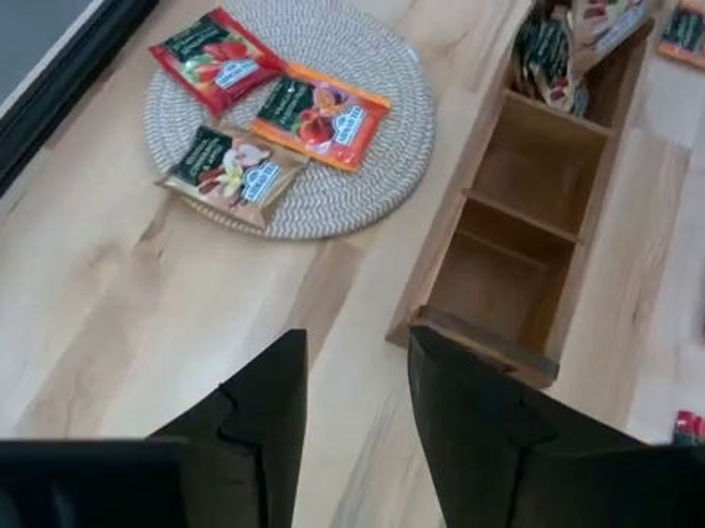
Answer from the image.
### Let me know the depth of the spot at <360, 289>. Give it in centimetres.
Its depth is about 29 centimetres.

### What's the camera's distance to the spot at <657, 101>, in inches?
It's about 14 inches away.

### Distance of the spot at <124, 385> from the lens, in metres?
Estimated at 0.26 metres.

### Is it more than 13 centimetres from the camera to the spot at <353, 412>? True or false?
true

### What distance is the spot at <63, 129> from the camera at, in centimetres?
Around 31 centimetres.

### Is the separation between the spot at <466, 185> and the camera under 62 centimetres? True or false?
true

